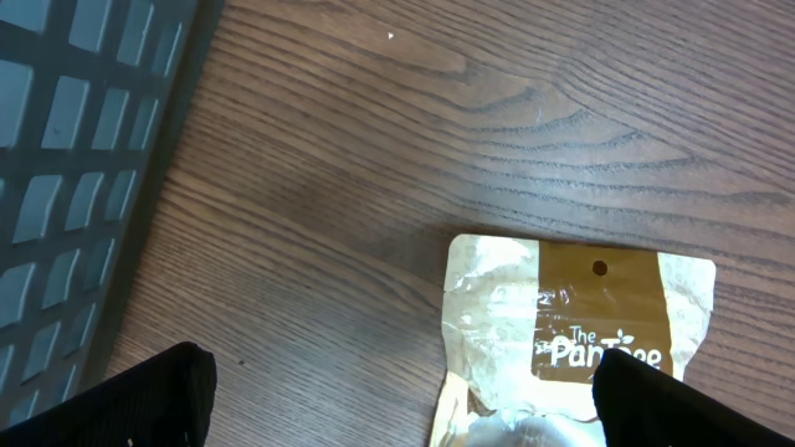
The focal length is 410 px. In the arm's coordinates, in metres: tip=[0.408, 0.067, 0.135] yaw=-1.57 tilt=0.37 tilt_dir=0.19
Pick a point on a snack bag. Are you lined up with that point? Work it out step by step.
Snack bag: at (550, 302)
Spot straight below the gripper: (415, 259)
Error right in the picture ≈ 0.065 m
Error up in the picture ≈ -0.012 m
Picture right, in the arm's axes = (cos(yaw), sin(yaw)) = (cos(-1.57), sin(-1.57)) = (0.001, -1.000)
Picture up, in the arm's axes = (-sin(yaw), cos(yaw)) = (1.000, 0.001)
Move = error right · picture right + error up · picture up = 0.065 · (0.001, -1.000) + (-0.012) · (1.000, 0.001) = (-0.012, -0.065) m
New position = tip + move = (0.408, 0.067) + (-0.012, -0.065) = (0.396, 0.002) m
Distance to move = √((-0.012)² + (-0.065)²) = 0.066 m
Lined up (within 0.02 m)? 0.066 ≥ 0.02, so no
